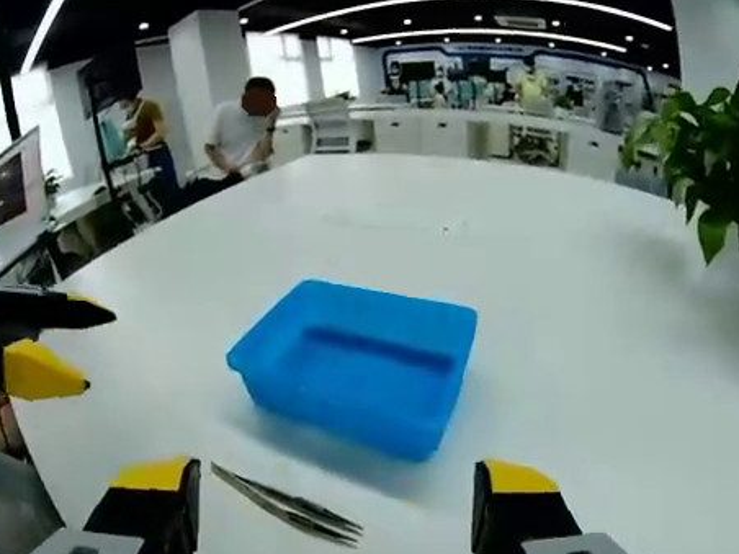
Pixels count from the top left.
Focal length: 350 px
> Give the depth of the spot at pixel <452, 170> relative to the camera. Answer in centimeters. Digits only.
88.7
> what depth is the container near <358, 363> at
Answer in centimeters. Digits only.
30.7
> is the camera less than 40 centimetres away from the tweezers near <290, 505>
yes
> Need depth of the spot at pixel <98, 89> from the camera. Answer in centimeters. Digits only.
123.8
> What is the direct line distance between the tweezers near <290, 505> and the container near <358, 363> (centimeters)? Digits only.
14.4
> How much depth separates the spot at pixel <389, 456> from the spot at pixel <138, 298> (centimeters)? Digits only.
21.6
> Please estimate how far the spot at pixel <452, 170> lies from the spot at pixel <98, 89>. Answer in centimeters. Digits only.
186.0
